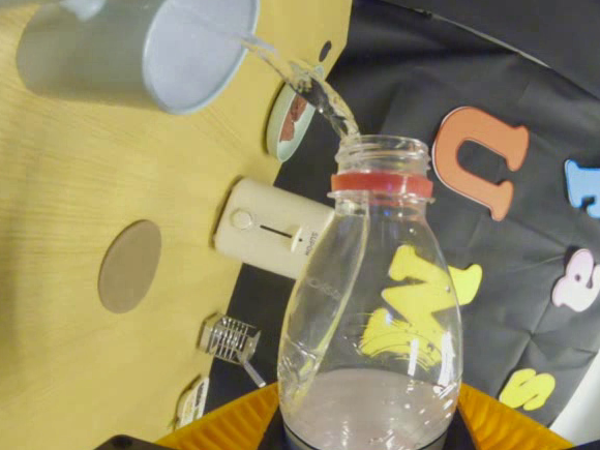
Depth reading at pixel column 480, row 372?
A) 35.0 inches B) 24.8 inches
A) 35.0 inches

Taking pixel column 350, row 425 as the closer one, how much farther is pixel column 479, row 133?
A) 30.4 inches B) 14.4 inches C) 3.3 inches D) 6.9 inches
A) 30.4 inches

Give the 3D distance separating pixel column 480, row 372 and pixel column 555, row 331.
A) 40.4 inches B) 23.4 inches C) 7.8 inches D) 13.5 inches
D) 13.5 inches

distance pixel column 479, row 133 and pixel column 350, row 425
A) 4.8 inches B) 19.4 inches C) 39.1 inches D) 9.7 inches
C) 39.1 inches

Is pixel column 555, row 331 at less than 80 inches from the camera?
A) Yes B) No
A) Yes

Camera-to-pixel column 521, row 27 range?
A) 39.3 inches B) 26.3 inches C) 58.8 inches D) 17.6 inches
B) 26.3 inches

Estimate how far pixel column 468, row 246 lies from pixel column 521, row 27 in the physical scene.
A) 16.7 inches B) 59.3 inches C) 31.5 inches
C) 31.5 inches

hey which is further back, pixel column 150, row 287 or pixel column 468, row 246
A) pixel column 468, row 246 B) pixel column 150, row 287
A) pixel column 468, row 246

